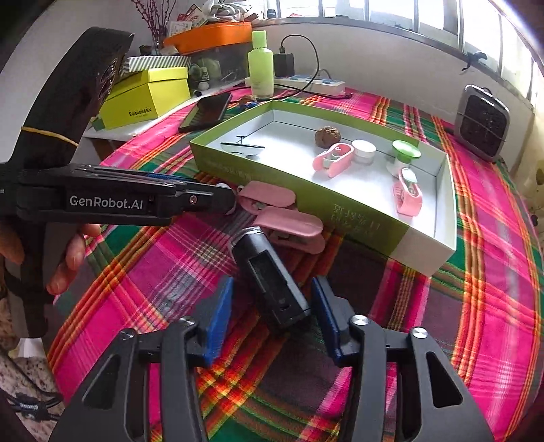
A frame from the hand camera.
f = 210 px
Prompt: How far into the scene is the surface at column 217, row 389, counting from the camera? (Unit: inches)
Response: 3.5 inches

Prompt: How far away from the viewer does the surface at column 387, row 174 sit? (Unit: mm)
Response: 189 millimeters

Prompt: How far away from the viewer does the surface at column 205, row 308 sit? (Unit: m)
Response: 0.085 meters

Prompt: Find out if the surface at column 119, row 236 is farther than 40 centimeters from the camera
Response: no

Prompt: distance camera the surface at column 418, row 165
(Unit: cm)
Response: 19.2 centimeters

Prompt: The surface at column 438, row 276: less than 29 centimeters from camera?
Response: yes

